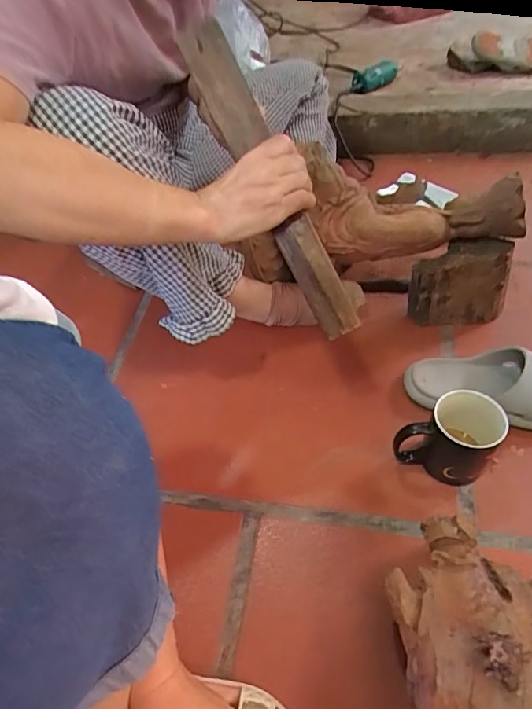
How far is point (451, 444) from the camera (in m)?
0.56
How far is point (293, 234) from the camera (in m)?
0.50
